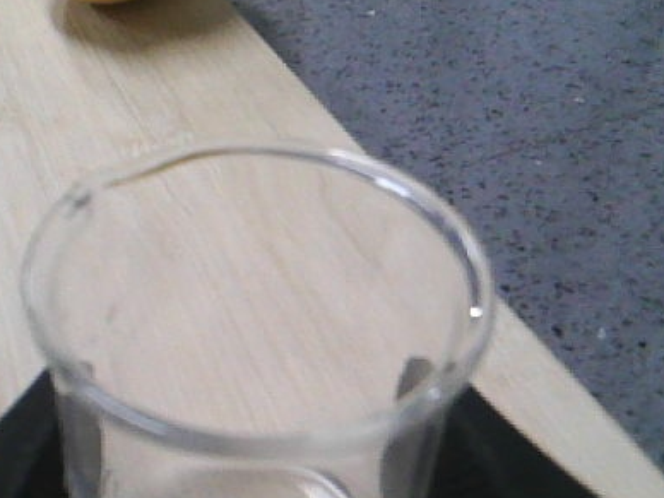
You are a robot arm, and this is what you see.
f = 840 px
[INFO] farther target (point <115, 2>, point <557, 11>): point <557, 11>
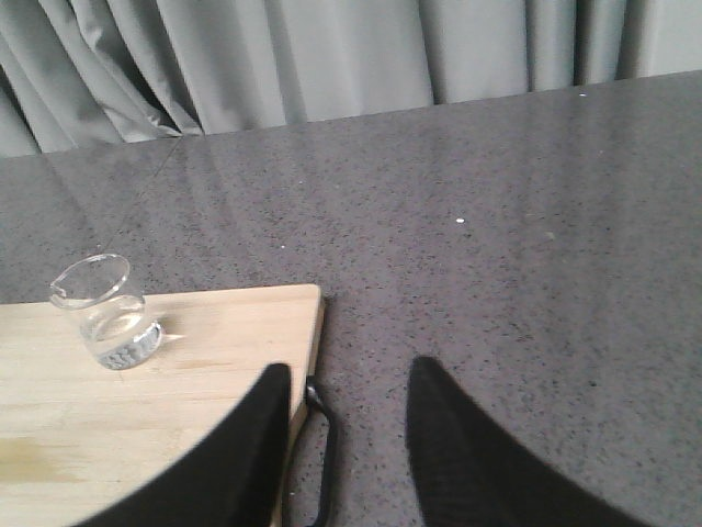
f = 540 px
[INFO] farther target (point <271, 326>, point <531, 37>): point <531, 37>
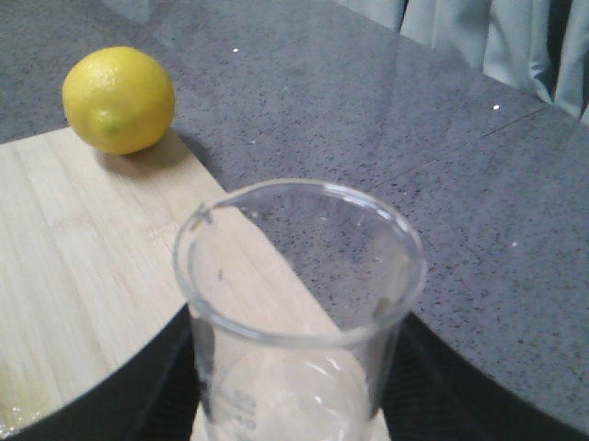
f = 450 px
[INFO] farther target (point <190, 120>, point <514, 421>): point <190, 120>
